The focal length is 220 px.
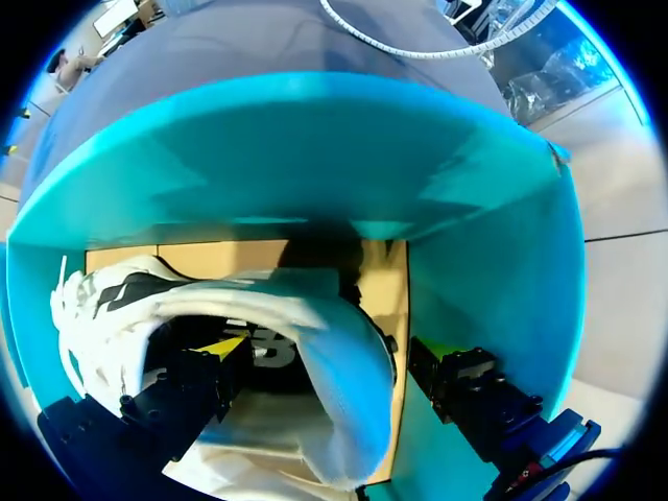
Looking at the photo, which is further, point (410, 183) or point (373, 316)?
point (373, 316)

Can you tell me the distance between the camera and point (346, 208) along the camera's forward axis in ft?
0.301

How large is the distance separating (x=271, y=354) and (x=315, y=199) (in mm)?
89

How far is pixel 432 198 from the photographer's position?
76 millimetres

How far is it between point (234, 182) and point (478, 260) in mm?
105

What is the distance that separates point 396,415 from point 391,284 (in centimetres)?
12.6

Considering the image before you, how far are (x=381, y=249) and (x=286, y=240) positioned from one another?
0.072 meters

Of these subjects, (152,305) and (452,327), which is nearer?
(152,305)

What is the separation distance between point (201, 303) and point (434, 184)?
9.2cm

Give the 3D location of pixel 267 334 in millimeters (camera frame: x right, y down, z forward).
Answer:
(-36, 44, 114)

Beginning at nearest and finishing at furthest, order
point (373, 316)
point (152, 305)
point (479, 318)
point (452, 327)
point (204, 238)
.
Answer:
1. point (152, 305)
2. point (479, 318)
3. point (452, 327)
4. point (204, 238)
5. point (373, 316)

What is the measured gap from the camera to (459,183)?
61mm

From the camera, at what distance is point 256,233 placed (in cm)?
13.3

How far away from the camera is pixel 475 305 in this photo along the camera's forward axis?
0.088m

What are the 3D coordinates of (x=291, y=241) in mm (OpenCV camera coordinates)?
(-30, -10, 161)

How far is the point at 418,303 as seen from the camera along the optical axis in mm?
151

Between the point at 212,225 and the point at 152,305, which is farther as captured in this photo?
the point at 212,225

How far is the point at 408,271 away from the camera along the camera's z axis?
16.8 centimetres

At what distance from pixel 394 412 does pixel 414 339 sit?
0.385ft

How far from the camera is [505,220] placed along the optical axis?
6.7 centimetres

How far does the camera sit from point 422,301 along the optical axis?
14.5cm

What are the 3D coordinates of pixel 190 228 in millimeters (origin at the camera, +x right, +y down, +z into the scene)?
(-85, -17, 112)

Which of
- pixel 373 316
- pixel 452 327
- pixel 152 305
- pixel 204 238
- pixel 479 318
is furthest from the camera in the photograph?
pixel 373 316
